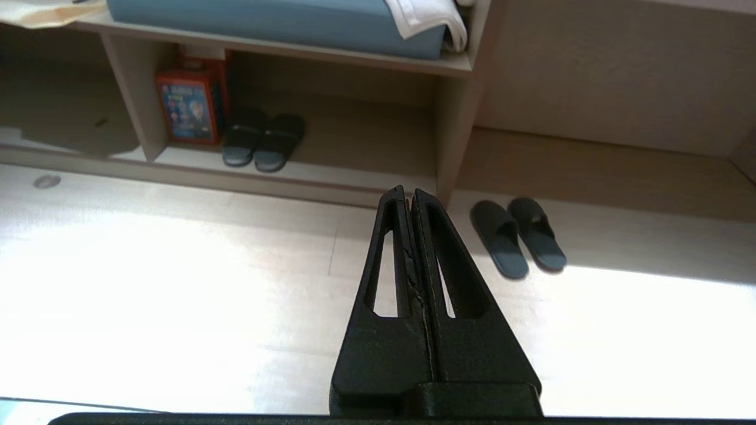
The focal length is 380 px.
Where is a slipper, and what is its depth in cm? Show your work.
Location: (494, 225)
Endpoints: (486, 248), (517, 230)
Apparent span = √((517 − 486)² + (248 − 230)²) = 36 px
Real span ≈ 9.7 cm
Distance from the camera = focal length × real span ÷ apparent span = 380 × 9.7 ÷ 36 = 102.4 cm
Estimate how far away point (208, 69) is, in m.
1.036
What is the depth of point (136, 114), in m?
0.927
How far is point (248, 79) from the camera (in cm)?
135.6
